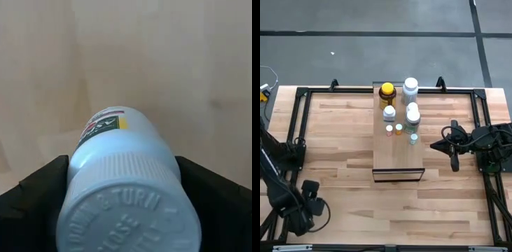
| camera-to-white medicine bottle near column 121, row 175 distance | 6.3 centimetres. |
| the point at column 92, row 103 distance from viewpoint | 16.3 centimetres. |
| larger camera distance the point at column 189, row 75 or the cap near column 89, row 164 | The point at column 189, row 75. |
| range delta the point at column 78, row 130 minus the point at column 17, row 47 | 2.3 centimetres. |
